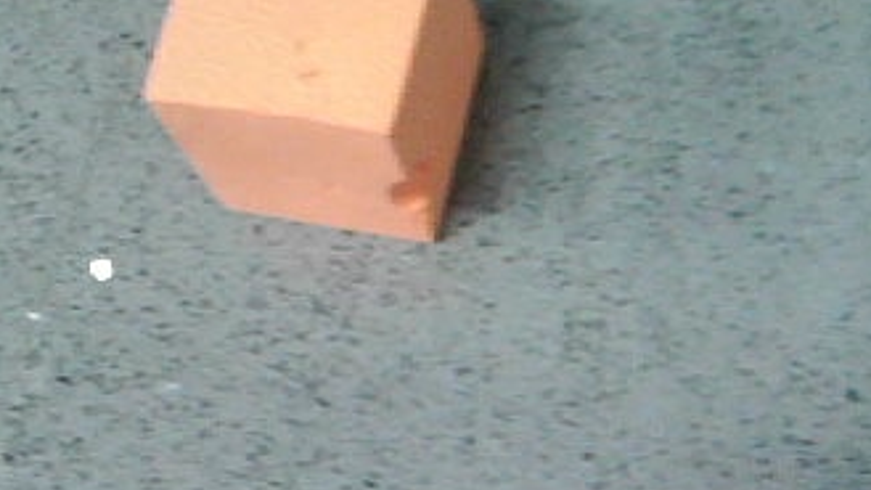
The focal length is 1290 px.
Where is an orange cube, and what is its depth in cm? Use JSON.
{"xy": [321, 38], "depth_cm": 28.7}
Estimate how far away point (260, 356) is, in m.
0.331
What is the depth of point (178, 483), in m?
0.324
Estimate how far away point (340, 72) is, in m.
0.284
